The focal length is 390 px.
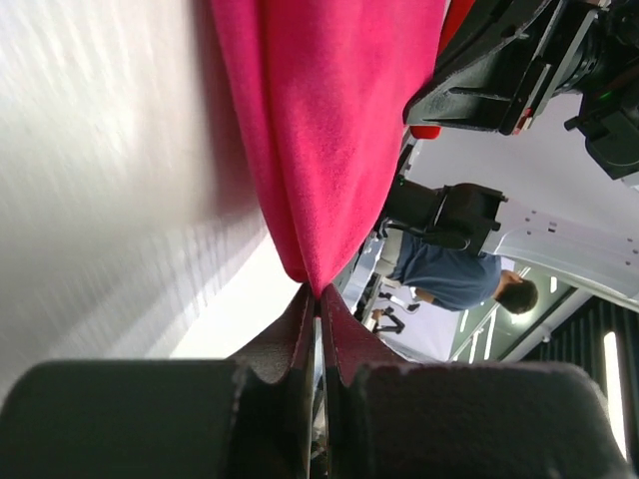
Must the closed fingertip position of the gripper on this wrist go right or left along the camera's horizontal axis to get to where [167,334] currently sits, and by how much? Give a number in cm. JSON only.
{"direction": "left", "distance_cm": 4.7}

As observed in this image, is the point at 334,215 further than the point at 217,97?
Yes

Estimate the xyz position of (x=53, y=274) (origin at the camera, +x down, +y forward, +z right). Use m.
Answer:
(0.005, 0.070, -0.049)

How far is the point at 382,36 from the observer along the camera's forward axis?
14.9 centimetres

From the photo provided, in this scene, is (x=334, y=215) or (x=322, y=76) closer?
(x=322, y=76)

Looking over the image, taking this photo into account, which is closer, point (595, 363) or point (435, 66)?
point (435, 66)

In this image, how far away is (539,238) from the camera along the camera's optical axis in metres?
0.487

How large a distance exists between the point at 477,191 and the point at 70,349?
1.691ft

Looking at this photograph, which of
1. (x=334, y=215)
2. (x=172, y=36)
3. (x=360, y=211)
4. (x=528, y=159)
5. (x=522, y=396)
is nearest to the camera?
(x=522, y=396)

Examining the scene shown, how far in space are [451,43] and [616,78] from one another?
16.6 cm

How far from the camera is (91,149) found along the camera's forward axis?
6.8 centimetres

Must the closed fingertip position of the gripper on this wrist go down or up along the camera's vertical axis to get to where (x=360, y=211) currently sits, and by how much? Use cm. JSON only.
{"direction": "up", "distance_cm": 3.2}

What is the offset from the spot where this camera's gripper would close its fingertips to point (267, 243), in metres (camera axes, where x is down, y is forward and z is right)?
(-0.018, 0.046, -0.026)

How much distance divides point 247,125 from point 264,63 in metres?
0.016

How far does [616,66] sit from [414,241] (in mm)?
1799

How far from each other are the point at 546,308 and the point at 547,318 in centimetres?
11.0

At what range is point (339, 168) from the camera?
13.3cm

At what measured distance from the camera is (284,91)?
0.103 meters

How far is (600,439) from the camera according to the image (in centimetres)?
3.0

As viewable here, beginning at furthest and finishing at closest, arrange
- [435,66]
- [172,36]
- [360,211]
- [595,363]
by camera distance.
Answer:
[595,363] → [435,66] → [360,211] → [172,36]

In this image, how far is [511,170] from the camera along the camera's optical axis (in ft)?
2.552

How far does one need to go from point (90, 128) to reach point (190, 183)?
0.036 m

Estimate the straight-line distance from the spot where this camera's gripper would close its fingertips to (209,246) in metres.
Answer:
0.045

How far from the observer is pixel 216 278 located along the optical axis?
143mm

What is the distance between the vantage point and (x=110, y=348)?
0.096m

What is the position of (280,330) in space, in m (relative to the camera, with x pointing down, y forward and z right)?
(0.021, 0.096, -0.010)

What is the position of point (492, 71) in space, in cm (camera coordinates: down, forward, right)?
(-11.5, 25.7, 11.2)
